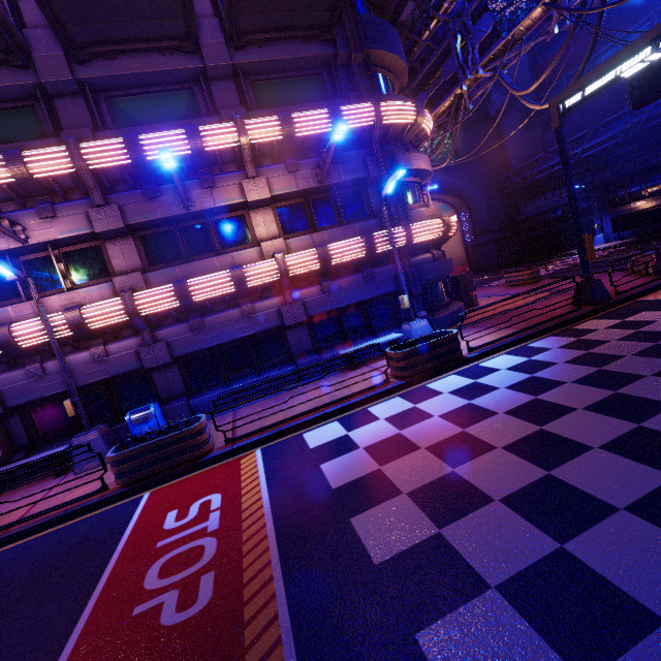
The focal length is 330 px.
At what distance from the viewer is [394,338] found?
12.5m

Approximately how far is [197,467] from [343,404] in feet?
12.9

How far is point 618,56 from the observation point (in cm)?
932

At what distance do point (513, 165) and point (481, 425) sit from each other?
44795 millimetres

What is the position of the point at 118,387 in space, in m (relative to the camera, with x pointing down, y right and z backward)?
(2.05, -7.58, -11.80)

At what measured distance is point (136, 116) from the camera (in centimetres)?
1162

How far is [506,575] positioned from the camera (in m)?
3.38

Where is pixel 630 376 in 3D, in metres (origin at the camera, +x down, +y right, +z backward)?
(0.92, 5.98, -6.59)

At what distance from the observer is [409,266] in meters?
13.7

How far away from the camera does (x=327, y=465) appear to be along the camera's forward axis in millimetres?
6523

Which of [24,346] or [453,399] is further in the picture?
[24,346]

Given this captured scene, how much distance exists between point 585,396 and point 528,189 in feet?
135

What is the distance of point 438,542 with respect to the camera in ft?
13.2

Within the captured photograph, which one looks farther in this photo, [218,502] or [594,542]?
[218,502]

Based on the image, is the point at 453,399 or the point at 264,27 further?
the point at 264,27

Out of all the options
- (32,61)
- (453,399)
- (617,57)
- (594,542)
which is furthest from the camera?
(32,61)

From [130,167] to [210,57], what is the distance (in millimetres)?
4824

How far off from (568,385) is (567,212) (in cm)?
3766

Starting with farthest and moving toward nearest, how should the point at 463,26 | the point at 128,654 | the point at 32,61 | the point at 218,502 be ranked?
the point at 463,26 → the point at 32,61 → the point at 218,502 → the point at 128,654

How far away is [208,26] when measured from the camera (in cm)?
1135

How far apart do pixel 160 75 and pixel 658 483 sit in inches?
636

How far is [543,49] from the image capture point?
36.6m

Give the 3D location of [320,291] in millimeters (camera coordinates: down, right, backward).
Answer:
(-1514, -384, -12922)
